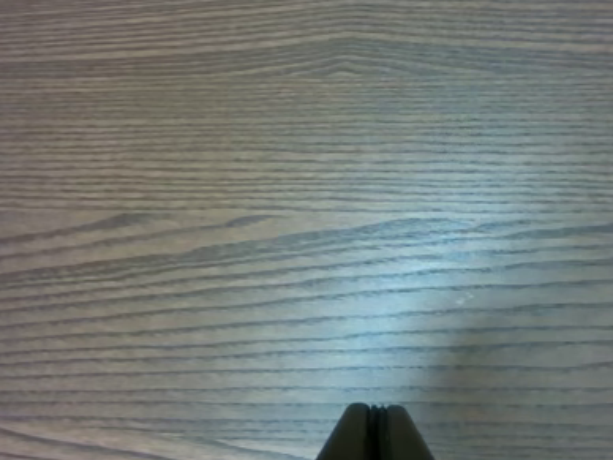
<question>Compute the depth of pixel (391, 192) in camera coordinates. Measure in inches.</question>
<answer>That's 10.6 in.</answer>
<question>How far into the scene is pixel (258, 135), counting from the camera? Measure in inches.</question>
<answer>Approximately 11.6 in.</answer>
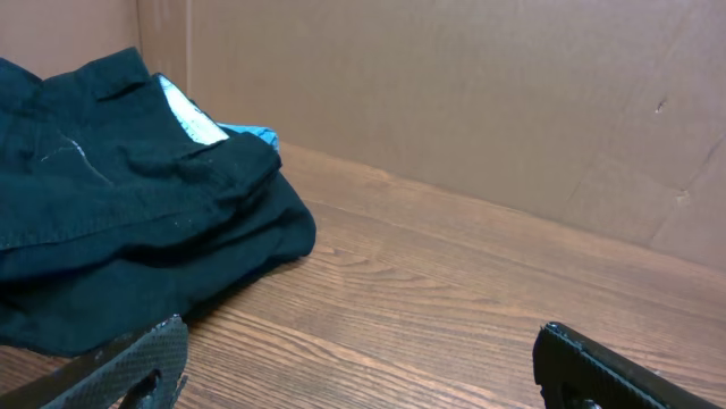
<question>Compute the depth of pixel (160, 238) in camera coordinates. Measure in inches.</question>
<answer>That's 9.1 in.</answer>
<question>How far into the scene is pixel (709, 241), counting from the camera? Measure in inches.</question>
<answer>Approximately 22.7 in.</answer>
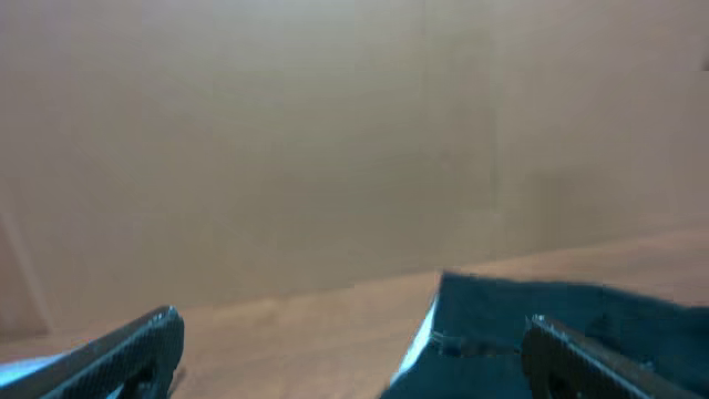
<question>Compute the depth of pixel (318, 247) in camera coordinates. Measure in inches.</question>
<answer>That's 25.9 in.</answer>
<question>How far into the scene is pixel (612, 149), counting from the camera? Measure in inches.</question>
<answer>Approximately 27.9 in.</answer>
